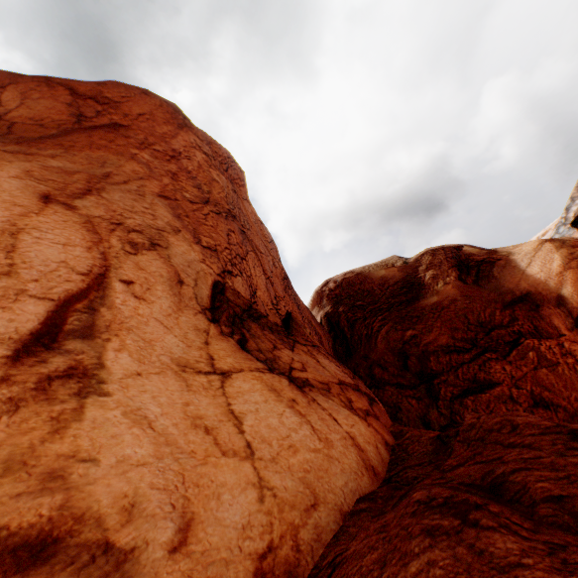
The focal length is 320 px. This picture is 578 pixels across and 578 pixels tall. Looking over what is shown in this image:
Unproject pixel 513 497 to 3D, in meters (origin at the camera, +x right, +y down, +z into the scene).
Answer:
(2.18, 2.03, 2.98)

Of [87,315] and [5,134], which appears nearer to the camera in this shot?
[87,315]

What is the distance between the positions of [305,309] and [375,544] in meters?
12.2

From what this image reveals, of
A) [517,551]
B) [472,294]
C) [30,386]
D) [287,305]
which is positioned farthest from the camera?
[472,294]

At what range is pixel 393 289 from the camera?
61.9 feet

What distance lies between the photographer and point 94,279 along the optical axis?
5.37 meters

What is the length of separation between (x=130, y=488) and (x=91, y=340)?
2.29 meters

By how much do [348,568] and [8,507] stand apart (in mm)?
3408

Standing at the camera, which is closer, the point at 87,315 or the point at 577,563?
the point at 577,563

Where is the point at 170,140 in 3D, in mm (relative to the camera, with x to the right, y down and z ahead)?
(-3759, -4683, 10289)

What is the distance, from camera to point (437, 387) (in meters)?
14.7

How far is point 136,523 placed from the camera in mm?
3257

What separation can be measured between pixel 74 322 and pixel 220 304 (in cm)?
314

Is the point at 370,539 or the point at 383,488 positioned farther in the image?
the point at 383,488

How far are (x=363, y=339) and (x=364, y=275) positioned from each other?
453 cm

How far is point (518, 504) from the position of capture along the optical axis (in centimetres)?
289

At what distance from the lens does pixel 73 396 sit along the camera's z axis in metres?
3.93

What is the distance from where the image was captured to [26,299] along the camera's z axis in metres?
4.57

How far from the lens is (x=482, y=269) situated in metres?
16.9

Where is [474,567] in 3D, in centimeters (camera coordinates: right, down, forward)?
(138, 208, 227)

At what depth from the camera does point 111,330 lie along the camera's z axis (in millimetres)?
5032

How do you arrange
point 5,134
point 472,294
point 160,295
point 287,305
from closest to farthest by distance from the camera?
point 160,295, point 5,134, point 287,305, point 472,294

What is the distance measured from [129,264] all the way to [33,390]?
2.81 metres
